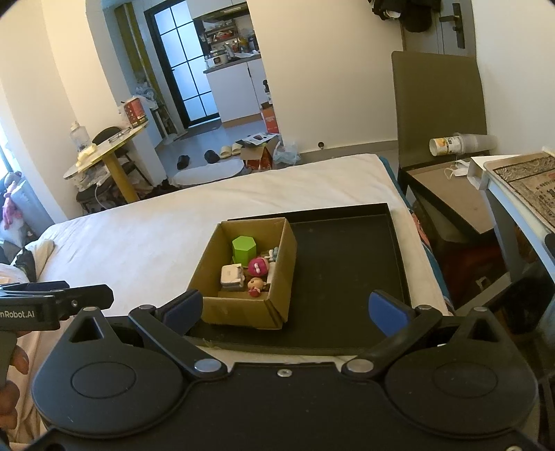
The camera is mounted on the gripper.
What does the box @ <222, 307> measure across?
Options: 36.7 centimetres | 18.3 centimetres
18.3 centimetres
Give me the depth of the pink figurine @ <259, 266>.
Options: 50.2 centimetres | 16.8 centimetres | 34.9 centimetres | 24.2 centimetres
50.2 centimetres
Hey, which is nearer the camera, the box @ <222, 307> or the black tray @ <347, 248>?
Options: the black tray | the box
the box
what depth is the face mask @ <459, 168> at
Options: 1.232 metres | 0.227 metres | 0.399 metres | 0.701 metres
0.701 metres
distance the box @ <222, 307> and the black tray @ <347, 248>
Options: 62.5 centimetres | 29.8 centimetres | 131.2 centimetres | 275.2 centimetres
29.8 centimetres
